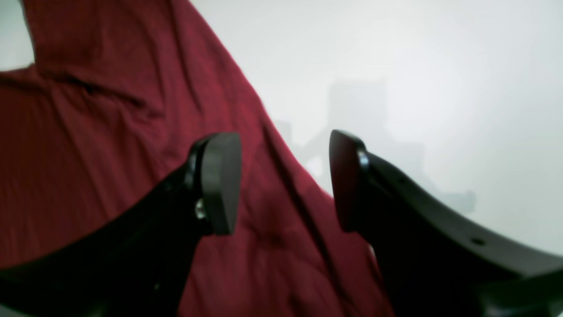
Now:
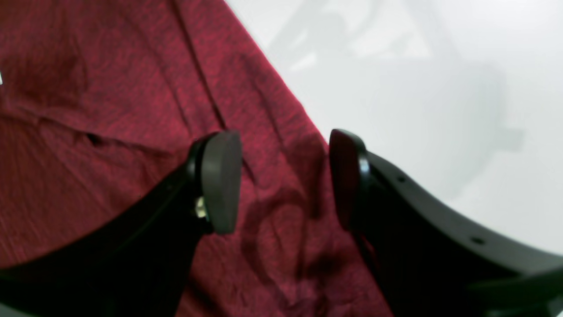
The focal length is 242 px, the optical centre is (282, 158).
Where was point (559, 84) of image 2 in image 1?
[451, 49]
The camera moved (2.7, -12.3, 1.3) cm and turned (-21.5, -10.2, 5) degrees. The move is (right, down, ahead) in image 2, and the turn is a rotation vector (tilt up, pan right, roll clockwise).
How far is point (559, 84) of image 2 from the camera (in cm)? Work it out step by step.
Match in image 1: (451, 49)
Lens distortion: too large to triangulate
Estimated depth ~ 10.3 cm
